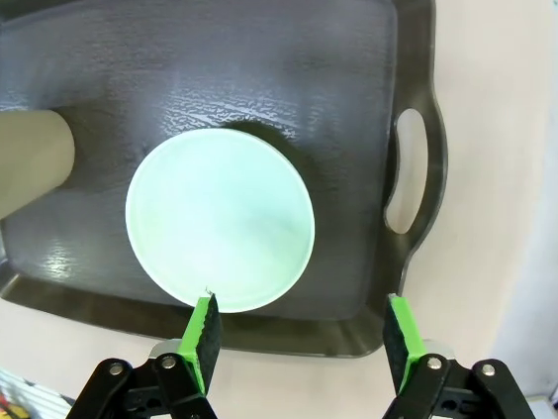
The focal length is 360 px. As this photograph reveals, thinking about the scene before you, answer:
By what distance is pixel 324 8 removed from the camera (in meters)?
0.210

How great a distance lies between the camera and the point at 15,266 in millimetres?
297

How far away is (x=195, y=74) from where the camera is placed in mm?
231

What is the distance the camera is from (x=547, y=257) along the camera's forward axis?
3.770 ft

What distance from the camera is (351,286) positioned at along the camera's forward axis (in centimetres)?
26.9

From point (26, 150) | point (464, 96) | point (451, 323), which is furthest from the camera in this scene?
point (451, 323)

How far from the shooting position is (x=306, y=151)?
241 millimetres

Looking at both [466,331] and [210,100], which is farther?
[466,331]

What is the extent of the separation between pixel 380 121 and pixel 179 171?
134 mm

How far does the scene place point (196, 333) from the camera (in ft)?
0.381

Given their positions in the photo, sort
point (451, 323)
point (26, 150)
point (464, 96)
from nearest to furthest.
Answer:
point (26, 150), point (464, 96), point (451, 323)

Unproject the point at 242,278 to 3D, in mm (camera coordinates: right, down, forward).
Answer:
(-23, 43, 220)

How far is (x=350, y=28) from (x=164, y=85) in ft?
0.437

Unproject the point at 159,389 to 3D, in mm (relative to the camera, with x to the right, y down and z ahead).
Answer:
(-35, 51, 90)

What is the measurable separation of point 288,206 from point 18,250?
0.282 metres

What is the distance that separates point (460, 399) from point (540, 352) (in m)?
1.802

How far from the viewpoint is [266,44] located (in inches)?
8.71

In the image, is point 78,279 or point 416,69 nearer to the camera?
point 416,69

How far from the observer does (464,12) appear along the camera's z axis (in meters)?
0.204

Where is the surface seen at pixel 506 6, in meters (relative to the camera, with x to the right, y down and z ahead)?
(0.166, -0.151, 0.197)

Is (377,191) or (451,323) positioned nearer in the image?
(377,191)

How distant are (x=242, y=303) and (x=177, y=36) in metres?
0.184

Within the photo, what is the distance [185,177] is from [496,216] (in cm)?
23.0
